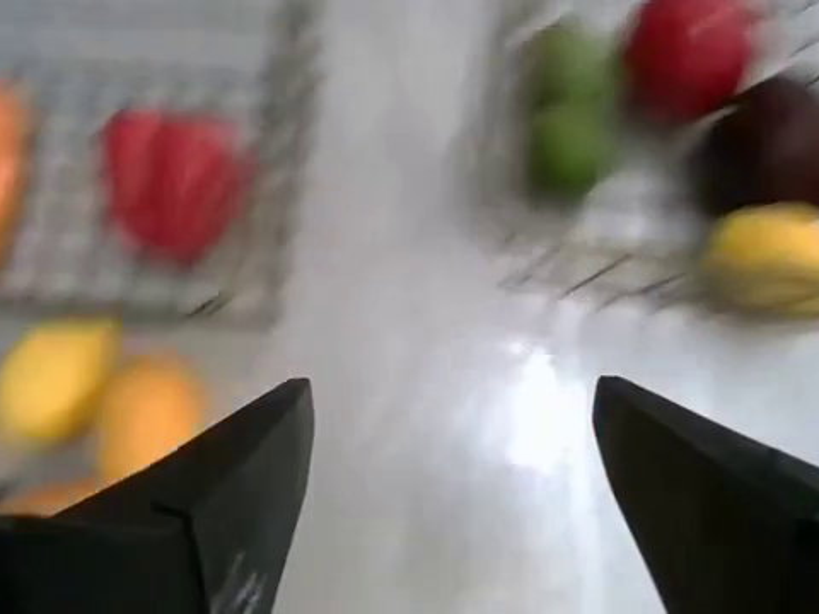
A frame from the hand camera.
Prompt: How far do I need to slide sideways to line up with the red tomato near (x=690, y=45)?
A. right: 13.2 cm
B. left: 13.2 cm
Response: A

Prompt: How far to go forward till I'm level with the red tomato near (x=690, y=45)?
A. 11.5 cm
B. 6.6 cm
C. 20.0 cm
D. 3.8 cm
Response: C

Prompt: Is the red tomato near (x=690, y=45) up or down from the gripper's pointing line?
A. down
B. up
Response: B

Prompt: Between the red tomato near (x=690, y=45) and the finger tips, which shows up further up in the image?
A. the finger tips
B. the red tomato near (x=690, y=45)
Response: B

